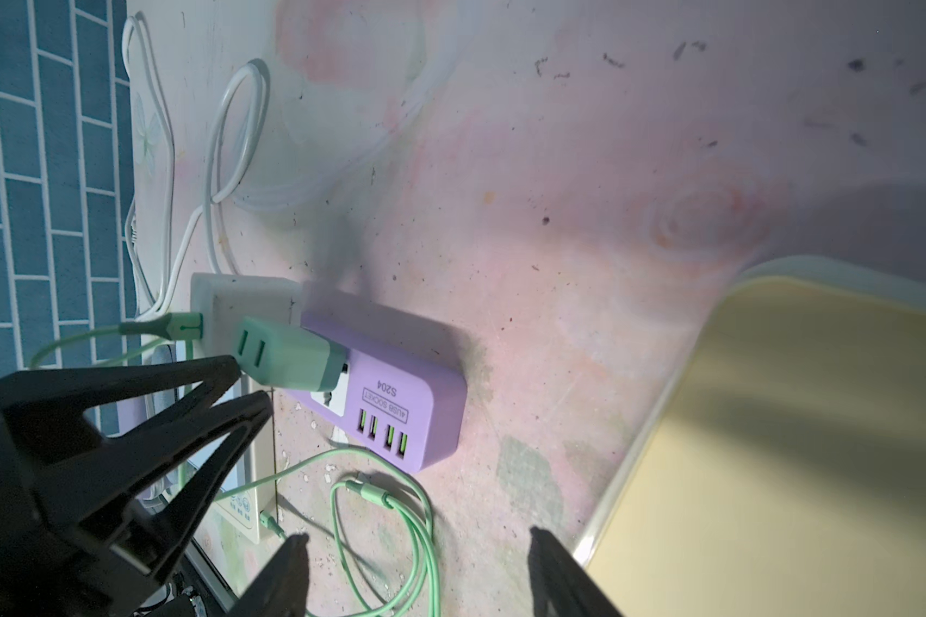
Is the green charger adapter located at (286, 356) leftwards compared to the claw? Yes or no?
Yes
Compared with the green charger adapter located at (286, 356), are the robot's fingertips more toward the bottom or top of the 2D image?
Bottom
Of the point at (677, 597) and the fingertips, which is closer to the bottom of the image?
The point at (677, 597)
